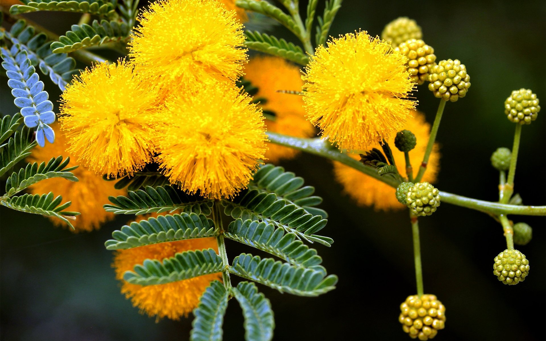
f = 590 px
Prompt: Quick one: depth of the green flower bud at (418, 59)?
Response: around 6.4 centimeters

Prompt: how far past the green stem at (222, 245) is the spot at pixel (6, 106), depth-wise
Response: around 2.5 centimeters

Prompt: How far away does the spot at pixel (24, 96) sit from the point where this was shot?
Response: around 6.1 centimeters

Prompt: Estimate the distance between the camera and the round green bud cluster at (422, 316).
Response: around 6.5 centimeters

